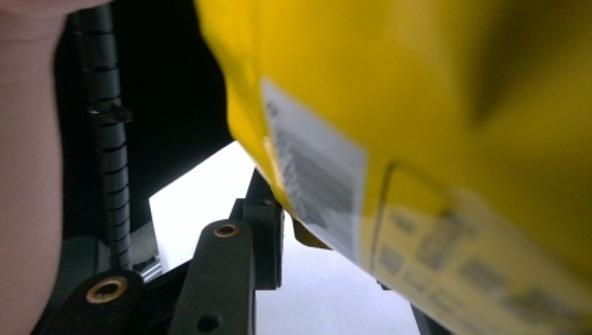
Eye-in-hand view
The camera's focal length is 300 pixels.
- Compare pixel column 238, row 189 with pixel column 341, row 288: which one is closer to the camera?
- pixel column 341, row 288
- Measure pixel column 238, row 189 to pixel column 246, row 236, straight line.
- 24.5 centimetres
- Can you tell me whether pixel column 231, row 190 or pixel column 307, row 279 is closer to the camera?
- pixel column 307, row 279
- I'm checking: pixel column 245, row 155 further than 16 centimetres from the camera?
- yes
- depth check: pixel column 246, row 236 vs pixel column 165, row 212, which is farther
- pixel column 165, row 212
